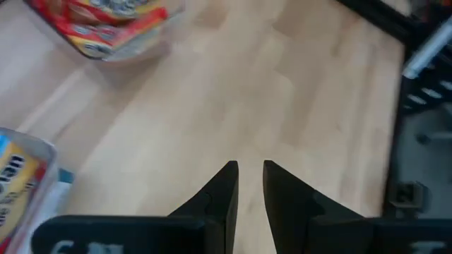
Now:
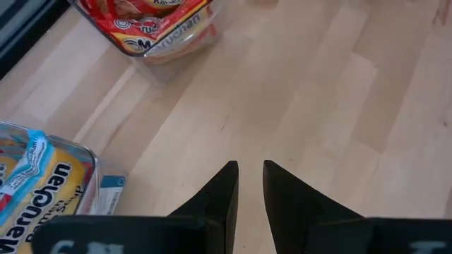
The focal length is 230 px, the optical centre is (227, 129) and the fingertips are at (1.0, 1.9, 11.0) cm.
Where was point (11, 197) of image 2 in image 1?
out of view
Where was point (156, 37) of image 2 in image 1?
[114, 44]
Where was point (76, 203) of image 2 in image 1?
[28, 196]
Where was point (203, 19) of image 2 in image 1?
[158, 33]
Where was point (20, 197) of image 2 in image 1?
out of view
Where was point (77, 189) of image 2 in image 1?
[28, 182]
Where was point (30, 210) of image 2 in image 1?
out of view
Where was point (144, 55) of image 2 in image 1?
[102, 59]
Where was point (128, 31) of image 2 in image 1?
[86, 36]
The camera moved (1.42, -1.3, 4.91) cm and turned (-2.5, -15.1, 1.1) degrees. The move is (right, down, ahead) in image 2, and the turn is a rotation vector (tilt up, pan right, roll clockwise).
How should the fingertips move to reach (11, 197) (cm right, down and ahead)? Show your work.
Same point in image 1: out of view, so can't triangulate
Depth by eye ≈ 17.8 cm
Right of the camera ≈ -17.0 cm
Down from the camera ≈ 5.4 cm
From the fingertips = (right, down, depth) − fingertips = (-17.0, 5.4, 17.8) − (1.0, 1.9, 11.0) = (-18.0, 3.5, 6.8) cm
Between the fingers? no
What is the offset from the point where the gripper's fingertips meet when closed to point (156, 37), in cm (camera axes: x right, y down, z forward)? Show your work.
Same point in image 1: (114, 44)
Lens distortion: small
Without the rotation = (114, 44) rotated by (2.5, 15.1, -1.1) degrees = (179, 42)
Shift in x = 179 − 156 = 23 px
Pixels from centre = 179 − 227 = -48 px
Depth = (focal length × move right − pixels from centre × move ahead) ÷ shift = (230 × 1.42 − (-48) × 4.91) ÷ 23 = (326.6 − (-235.68)) ÷ 23 = 562.28 ÷ 23 = 24.4 cm
Right of the camera ≈ -7.7 cm
Down from the camera ≈ -9.9 cm
From the fingertips = (right, down, depth) − fingertips = (-7.7, -9.9, 24.4) − (1.0, 1.9, 11.0) = (-8.7, -11.8, 13.4) cm
Between the fingers? no
